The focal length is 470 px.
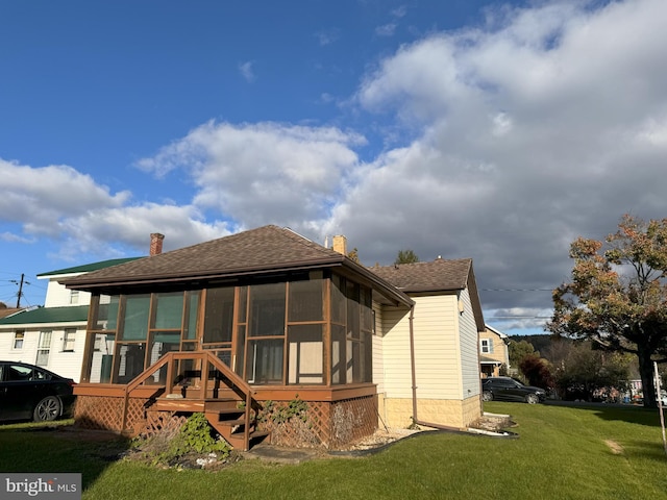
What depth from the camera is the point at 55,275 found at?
22.9 meters

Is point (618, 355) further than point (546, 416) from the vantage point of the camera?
Yes

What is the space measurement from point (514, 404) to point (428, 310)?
12.5 meters

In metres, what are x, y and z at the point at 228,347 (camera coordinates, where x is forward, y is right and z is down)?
(10.27, -2.30, 2.14)

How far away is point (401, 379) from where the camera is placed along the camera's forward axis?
13609 millimetres

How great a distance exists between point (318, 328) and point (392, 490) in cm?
406

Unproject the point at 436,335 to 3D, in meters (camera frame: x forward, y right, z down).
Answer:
(13.76, 3.02, 2.53)

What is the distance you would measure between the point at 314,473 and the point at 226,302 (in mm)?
4866

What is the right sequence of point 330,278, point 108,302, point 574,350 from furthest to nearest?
1. point 574,350
2. point 108,302
3. point 330,278

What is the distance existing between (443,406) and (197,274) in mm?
7751

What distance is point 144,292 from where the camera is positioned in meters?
11.4

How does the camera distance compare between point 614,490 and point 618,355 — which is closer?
point 614,490

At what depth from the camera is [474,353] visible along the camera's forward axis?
17.2 meters

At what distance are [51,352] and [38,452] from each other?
14598mm

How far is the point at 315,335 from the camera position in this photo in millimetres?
9750

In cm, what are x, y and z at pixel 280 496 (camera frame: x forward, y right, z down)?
(572, -64, 301)

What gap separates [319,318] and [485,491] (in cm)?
450

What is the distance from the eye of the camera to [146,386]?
400 inches

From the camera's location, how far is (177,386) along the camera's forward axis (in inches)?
401

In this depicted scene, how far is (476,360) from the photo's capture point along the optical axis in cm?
1742

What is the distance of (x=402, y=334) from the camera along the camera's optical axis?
14008 mm

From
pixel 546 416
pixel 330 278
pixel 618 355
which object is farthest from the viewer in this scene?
pixel 618 355

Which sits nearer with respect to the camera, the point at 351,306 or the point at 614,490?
the point at 614,490
